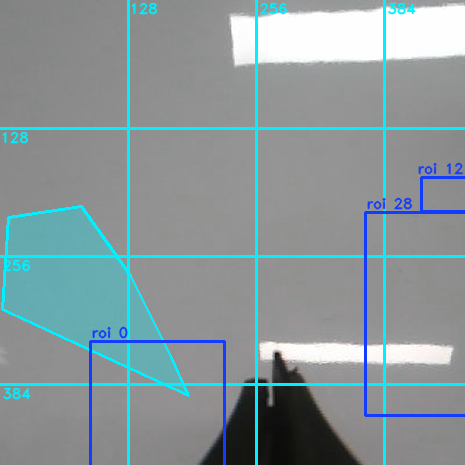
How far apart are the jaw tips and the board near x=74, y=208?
29.2 cm
